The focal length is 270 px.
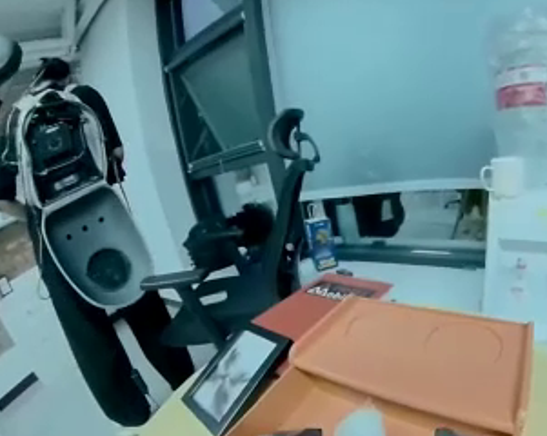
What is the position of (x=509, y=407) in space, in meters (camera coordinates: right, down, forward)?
(0.166, 0.136, 0.116)

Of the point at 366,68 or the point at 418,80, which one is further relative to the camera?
the point at 366,68

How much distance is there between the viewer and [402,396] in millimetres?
179

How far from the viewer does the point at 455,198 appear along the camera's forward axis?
1196mm

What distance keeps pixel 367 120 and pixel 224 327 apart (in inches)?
44.55

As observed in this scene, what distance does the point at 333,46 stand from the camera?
1.341 metres

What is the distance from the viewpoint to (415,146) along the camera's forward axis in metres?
1.201

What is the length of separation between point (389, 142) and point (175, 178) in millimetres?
1576

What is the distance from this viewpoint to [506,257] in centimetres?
51.6

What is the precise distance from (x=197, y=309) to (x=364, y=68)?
1.259 meters

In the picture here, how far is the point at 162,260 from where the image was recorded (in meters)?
2.374

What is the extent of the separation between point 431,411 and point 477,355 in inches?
3.00

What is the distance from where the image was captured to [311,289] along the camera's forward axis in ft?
1.680

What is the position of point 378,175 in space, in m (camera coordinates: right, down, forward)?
(0.514, -0.236, 1.362)

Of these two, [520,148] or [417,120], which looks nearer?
[520,148]

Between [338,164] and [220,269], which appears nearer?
[338,164]

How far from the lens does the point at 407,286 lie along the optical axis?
3.562ft
